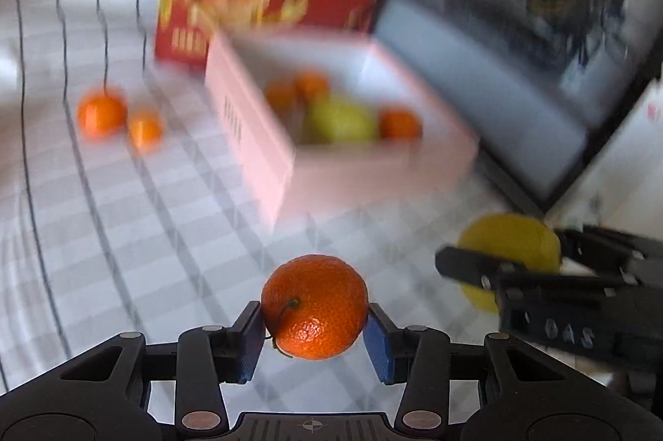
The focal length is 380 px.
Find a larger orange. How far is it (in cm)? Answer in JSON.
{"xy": [314, 301], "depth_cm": 12.9}
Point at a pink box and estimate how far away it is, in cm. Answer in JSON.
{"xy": [291, 179], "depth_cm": 23.4}
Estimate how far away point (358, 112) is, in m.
0.301
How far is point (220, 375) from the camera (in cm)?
9.6
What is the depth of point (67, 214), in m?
0.226
